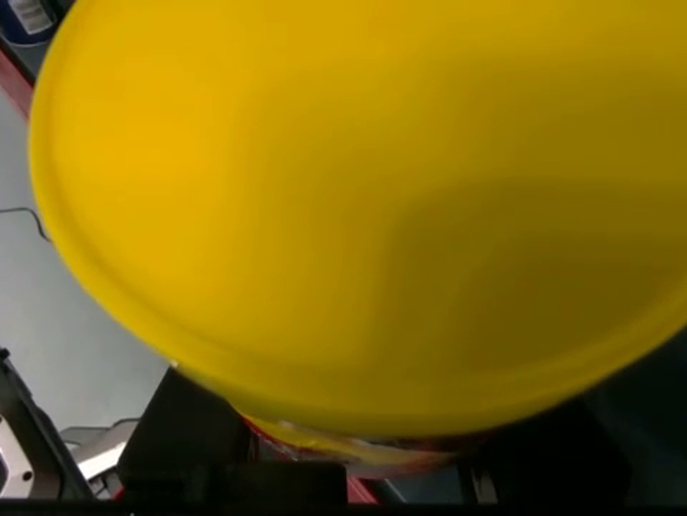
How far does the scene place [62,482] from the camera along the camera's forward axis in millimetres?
373

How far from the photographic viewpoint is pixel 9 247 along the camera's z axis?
1378 mm

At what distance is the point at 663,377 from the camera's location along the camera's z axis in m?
0.278

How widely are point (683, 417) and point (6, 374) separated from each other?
51.6 centimetres

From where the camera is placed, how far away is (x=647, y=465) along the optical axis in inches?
10.12

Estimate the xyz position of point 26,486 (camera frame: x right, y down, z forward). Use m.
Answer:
(-0.276, 0.199, 0.390)

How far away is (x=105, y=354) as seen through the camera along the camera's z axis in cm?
123.9

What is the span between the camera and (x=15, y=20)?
0.427 metres

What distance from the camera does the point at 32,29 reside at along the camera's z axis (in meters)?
0.438

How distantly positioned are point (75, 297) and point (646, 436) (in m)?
1.398

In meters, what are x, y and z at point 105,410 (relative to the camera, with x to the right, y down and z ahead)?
(-0.623, 0.399, 1.189)

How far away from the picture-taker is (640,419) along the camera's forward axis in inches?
10.53

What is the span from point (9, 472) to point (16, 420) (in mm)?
46

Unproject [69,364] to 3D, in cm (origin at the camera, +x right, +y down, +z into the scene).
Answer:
(-74.8, 29.1, 123.5)

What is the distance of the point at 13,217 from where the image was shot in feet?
4.647
